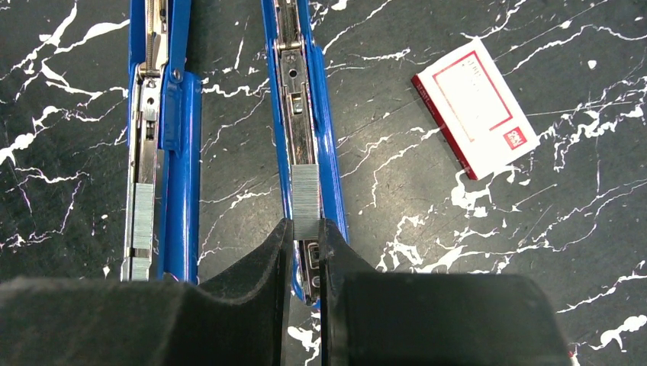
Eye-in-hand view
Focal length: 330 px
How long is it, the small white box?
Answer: 2.7in
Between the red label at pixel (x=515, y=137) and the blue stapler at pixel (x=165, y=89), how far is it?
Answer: 7.4in
